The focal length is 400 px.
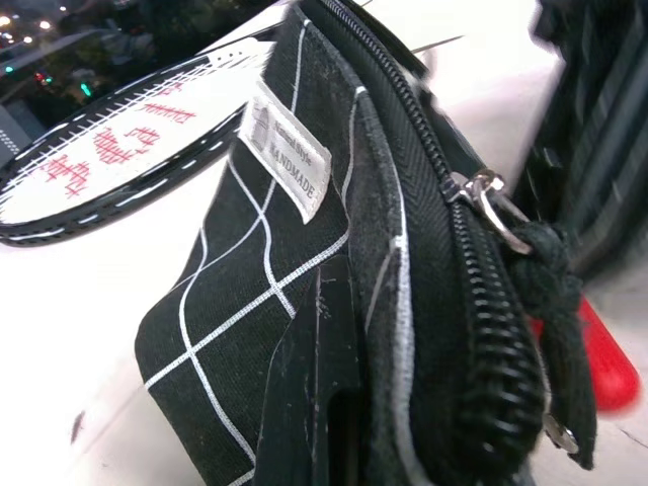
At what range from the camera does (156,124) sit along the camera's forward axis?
1.352 feet

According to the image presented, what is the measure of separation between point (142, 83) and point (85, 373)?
0.40m

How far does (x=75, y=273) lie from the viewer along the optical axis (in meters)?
0.28

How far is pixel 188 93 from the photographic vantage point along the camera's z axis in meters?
0.45

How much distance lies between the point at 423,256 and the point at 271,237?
0.08 metres

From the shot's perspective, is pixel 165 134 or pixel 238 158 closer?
pixel 238 158

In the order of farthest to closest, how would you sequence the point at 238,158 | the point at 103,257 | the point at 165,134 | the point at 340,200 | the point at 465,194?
the point at 165,134 → the point at 103,257 → the point at 238,158 → the point at 340,200 → the point at 465,194

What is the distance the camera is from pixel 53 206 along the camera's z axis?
0.34 m

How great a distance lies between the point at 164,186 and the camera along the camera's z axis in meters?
0.32

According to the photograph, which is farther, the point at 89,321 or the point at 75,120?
the point at 75,120

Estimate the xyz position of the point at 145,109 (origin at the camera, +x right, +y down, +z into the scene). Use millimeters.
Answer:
(-201, -152, 448)

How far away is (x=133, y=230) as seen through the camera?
303 mm

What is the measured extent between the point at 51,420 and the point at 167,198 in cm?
17.9

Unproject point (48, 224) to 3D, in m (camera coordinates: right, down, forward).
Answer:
(-0.216, -0.016, 0.310)

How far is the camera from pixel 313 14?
0.358 feet

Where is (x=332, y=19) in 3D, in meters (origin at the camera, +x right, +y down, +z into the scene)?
(0.003, -0.059, 0.103)

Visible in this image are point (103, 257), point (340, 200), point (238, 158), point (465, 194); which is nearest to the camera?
point (465, 194)

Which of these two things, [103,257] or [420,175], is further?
[103,257]

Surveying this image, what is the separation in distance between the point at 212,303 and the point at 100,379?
0.388 ft

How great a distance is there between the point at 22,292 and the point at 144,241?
0.10 meters

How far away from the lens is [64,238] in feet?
1.05

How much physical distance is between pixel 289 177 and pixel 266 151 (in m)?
0.02

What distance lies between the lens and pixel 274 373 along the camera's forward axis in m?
0.07
